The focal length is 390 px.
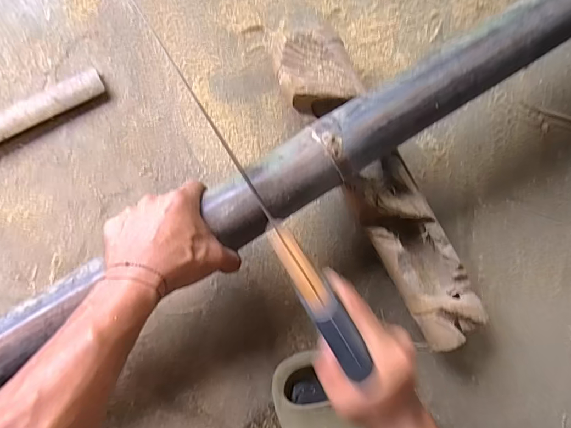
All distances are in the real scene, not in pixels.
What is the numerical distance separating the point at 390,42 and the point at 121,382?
1.734 feet

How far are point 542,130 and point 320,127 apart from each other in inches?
13.16

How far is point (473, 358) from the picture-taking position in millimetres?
480

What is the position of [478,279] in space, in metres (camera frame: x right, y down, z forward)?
(0.259, 0.087, 0.486)

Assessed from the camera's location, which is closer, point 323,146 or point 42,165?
point 323,146

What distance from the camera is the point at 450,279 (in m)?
0.447

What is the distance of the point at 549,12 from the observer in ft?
1.215

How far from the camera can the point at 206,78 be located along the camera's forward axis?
1.592 ft

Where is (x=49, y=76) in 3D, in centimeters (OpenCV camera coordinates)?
(-26.0, -15.2, 47.7)

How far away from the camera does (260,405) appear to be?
47.7 centimetres

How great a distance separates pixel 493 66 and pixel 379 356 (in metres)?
0.307

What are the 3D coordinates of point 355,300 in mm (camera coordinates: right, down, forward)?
(59, 72, 309)

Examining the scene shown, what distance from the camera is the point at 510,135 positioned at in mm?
493

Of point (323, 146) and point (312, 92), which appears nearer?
point (323, 146)

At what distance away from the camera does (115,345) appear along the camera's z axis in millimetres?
267

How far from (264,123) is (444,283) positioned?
297mm

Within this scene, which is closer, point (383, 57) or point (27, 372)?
point (27, 372)

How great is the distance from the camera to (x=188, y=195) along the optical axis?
1.179ft

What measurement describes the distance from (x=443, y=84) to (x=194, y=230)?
0.899 ft

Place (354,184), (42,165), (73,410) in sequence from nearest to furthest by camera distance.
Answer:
(73,410) → (354,184) → (42,165)

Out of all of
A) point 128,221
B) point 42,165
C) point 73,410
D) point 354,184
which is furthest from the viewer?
point 42,165

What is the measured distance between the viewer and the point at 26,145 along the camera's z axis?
0.474 metres

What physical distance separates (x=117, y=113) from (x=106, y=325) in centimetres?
29.2
